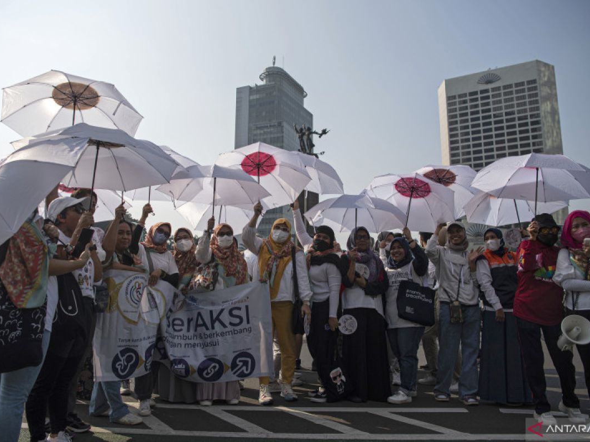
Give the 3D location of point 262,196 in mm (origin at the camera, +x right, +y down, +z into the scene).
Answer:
(-455, -335, 6534)

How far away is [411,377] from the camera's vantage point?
5.49 meters

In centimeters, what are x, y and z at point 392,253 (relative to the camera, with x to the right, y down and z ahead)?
(122, 41, 585)

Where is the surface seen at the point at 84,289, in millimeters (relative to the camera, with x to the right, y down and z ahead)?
(-1708, 560, 3791)

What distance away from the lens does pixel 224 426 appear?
434 centimetres

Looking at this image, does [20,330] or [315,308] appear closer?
[20,330]

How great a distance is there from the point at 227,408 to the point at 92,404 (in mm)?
1374

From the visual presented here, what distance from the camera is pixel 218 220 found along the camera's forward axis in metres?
7.40

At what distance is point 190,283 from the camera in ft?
18.2

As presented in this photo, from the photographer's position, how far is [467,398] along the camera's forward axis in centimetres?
536

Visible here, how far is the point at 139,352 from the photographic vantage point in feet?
15.8

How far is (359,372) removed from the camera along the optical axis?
5463mm

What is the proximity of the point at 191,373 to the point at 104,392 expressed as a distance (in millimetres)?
952

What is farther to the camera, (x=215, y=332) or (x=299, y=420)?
(x=215, y=332)

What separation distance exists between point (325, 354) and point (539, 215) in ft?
9.20

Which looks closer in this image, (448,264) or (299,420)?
(299,420)

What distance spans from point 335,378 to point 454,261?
2.00 meters

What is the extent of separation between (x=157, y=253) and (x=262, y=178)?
239 centimetres

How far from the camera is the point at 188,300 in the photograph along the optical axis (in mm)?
5535

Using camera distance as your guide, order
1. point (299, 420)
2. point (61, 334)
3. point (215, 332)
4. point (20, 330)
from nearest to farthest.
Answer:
1. point (20, 330)
2. point (61, 334)
3. point (299, 420)
4. point (215, 332)

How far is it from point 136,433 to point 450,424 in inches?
115

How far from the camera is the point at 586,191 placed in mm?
5929

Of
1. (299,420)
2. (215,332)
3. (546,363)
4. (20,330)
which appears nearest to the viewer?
(20,330)
